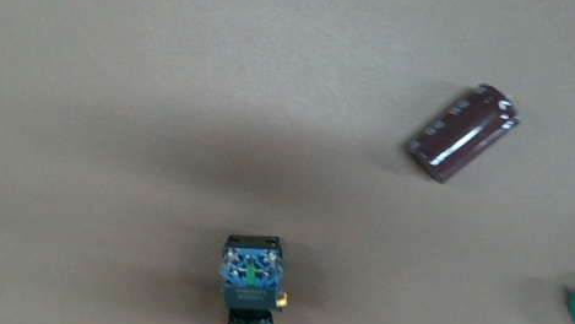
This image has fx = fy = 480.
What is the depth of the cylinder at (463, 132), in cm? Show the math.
Physical size ≈ 3.0 cm
Edge pixels: (445, 109), (479, 152)
Size in pixels = √((479 - 445)² + (152 - 109)²) = 55 px
Distance = focal length × physical size / size in pixels = 480 × 3.0 / 55 = 26.2 cm
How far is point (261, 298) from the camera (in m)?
0.28
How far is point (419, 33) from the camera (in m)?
0.26
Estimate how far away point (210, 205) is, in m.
0.30
